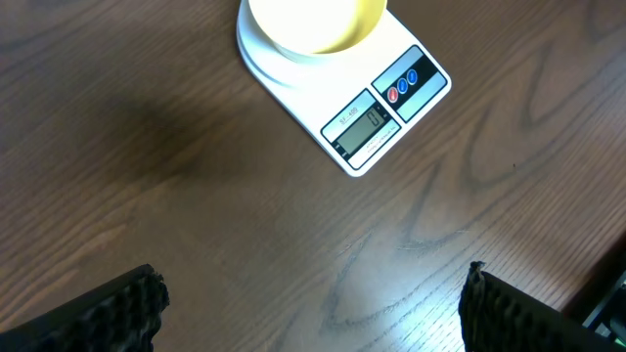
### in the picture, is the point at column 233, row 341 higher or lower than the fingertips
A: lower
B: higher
A

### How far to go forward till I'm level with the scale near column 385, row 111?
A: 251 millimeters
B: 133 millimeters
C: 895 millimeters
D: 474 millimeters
A

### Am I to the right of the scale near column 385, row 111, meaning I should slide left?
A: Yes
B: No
B

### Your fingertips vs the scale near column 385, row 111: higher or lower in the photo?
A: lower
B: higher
A

